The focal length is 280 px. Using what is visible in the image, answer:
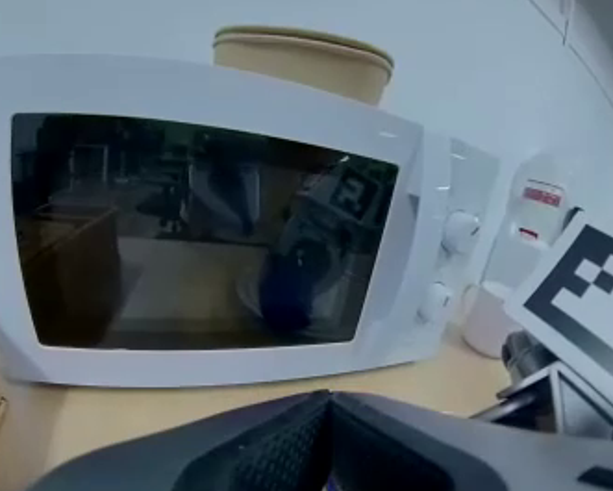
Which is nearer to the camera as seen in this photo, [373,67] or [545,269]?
[545,269]

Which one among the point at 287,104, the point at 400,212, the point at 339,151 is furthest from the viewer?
the point at 400,212

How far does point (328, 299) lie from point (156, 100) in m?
0.191

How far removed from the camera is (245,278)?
207mm

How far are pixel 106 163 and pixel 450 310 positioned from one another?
1.039ft

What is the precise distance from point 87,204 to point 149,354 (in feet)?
0.394

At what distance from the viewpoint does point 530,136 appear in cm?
124.9

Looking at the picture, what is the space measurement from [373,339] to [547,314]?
181 millimetres

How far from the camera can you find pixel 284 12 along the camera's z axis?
748 millimetres

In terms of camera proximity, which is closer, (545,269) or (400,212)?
(545,269)

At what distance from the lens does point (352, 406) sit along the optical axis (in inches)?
3.55

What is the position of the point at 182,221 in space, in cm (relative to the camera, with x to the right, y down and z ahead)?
(-8.2, -1.6, 17.8)

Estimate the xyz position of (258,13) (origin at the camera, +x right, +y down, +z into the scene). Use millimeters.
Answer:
(-159, -718, 728)

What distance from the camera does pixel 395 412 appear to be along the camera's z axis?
8.4cm

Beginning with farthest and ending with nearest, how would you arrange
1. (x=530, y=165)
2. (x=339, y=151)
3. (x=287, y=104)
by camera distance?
(x=530, y=165), (x=339, y=151), (x=287, y=104)

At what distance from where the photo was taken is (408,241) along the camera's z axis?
0.216 m

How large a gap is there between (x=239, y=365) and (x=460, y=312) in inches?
17.00

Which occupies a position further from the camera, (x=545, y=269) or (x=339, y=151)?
(x=339, y=151)

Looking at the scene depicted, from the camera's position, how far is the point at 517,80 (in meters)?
1.113

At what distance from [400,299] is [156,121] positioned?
0.221 m

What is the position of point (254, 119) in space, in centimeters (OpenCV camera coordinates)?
(-3.3, -7.8, 16.6)

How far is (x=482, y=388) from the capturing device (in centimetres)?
28.3

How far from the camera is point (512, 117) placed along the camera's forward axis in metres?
1.170
